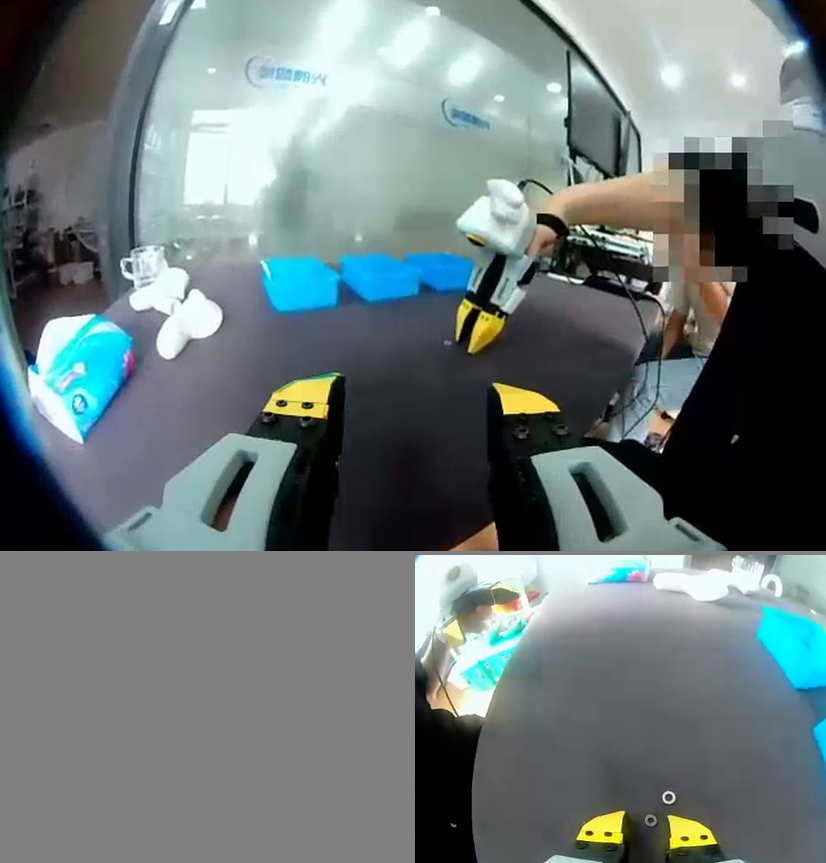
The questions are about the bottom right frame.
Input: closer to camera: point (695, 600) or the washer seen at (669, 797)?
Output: The washer seen at (669, 797)
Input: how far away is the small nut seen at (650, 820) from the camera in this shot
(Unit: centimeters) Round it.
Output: Around 11 cm
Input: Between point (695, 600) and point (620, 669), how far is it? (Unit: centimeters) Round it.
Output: Around 21 cm
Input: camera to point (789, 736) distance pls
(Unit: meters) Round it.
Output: Around 0.12 m
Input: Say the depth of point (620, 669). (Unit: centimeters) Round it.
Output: Around 19 cm
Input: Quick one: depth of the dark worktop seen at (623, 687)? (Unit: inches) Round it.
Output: Around 7 in
